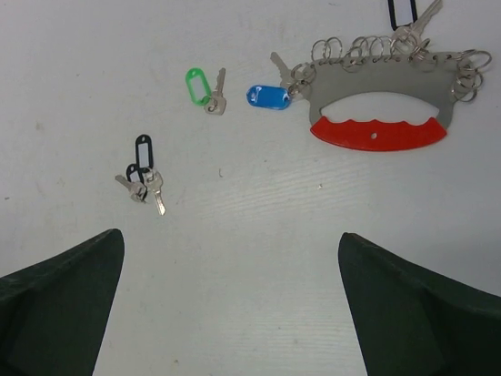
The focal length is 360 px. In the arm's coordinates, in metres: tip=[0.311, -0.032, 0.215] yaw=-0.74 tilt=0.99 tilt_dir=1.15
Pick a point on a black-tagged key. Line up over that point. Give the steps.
Black-tagged key: at (401, 4)
Spot straight below the gripper: (330, 224)
Gap right in the image ≈ 0.067 m
Gap up in the image ≈ 0.203 m
Image right, in the arm's axes = (cos(yaw), sin(yaw)) = (cos(-0.74), sin(-0.74)) = (0.738, -0.674)
Image up, in the arm's axes = (-sin(yaw), cos(yaw)) = (0.674, 0.738)
Move = gap right · image right + gap up · image up = 0.067 · (0.738, -0.674) + 0.203 · (0.674, 0.738) = (0.186, 0.105) m
Target = tip + move = (0.311, -0.032) + (0.186, 0.105) = (0.497, 0.073) m
Distance to move = √(0.186² + 0.105²) = 0.214 m
Lined up already (within 0.02 m)? 0.214 ≥ 0.02, so no
